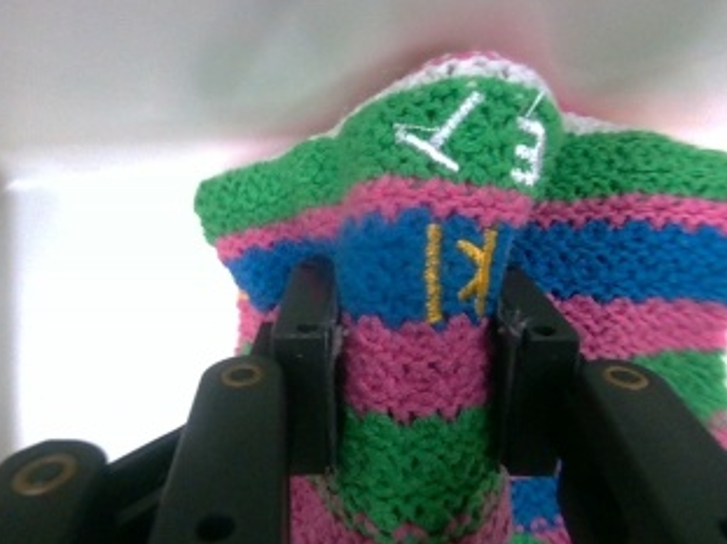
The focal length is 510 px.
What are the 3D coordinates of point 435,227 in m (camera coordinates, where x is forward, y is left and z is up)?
(0.077, -0.011, 0.007)

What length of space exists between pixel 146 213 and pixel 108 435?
0.054 meters

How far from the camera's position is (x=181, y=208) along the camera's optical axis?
0.402 ft

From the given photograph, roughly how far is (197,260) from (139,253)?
0.046 ft

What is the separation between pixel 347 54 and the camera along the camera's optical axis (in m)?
0.089

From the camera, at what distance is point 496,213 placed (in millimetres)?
77

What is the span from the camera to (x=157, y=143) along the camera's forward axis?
0.118m

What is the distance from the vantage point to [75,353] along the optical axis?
119mm

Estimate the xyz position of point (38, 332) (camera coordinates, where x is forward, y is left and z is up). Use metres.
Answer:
(0.118, 0.077, -0.014)

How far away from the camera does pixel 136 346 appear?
12.1cm

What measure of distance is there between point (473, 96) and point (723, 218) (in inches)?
2.09

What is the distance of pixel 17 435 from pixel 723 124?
0.192m

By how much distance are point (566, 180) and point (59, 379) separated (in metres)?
0.121

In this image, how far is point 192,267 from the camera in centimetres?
12.3

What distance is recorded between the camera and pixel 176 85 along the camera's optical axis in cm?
9.7

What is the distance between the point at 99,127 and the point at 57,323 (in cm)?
4.8

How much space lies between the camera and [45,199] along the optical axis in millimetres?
118

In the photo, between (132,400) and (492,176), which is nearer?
(492,176)

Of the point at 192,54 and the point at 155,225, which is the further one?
the point at 155,225

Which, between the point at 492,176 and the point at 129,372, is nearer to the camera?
the point at 492,176

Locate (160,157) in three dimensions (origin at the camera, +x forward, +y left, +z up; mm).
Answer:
(121, 49, 28)
